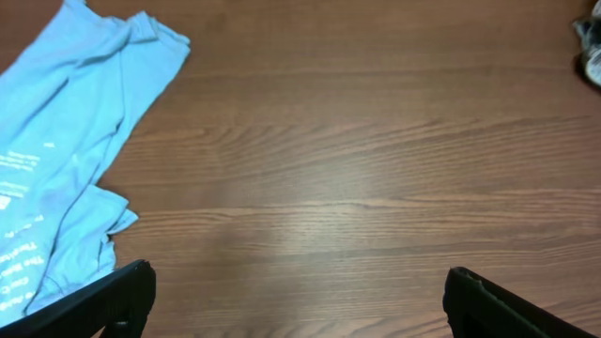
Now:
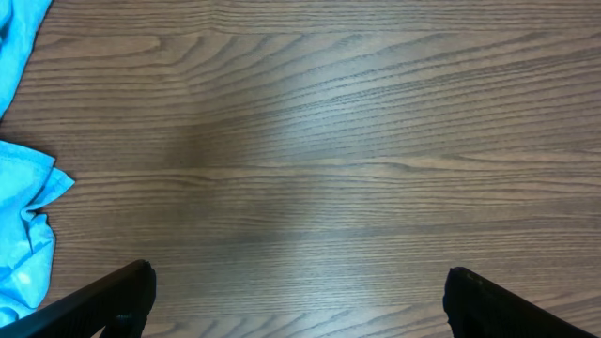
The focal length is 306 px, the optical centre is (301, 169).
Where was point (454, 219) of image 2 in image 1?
[406, 243]
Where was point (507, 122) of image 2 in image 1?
[430, 174]
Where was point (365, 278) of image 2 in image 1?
[344, 293]
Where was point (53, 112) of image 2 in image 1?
[132, 173]
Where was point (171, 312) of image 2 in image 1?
[192, 323]
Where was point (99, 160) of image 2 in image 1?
[156, 203]
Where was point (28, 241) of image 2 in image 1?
[97, 261]
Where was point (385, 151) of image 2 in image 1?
[349, 195]
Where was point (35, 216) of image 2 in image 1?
[108, 241]
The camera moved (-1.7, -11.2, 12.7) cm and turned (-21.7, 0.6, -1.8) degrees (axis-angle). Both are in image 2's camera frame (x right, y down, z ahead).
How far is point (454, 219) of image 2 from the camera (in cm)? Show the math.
In image 1: (406, 243)
Lens distortion: small
With the camera's turn undone = (406, 243) rotated by (21.7, -0.6, 1.8) degrees = (400, 129)
Shift in y = 129 - 219 = -90 px
Pixels from centre = 129 - 169 = -40 px
Depth = (focal length × move down - pixels from centre × move ahead) / shift = (306 × (-11.2) - (-40) × 12.7) / (-90) = (-3427.2 - (-508)) / (-90) = -2919.2 / (-90) = 32.4 cm
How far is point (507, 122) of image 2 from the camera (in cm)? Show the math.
In image 1: (430, 174)
Lens distortion: small
With the camera's turn undone = (430, 174) rotated by (21.7, -0.6, 1.8) degrees = (436, 58)
Shift in x = 436 - 507 = -71 px
Pixels from centre = 436 - 301 = 135 px
Depth = (focal length × move right - pixels from centre × move ahead) / shift = (306 × (-1.7) - 135 × 12.7) / (-71) = (-520.2 - 1714.5) / (-71) = -2234.7 / (-71) = 31.5 cm
